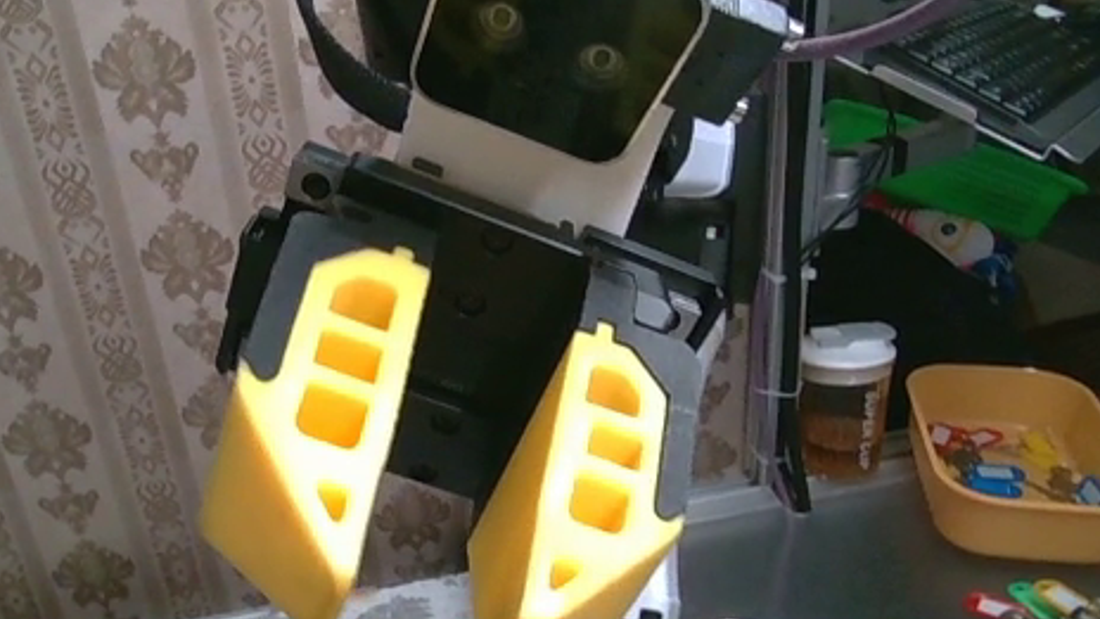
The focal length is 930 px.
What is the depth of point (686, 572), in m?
0.78
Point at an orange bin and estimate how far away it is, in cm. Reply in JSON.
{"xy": [1013, 399], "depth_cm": 91.1}
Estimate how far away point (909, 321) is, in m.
1.08
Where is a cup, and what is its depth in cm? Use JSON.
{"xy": [845, 359], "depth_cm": 82.8}
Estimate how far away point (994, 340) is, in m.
1.06
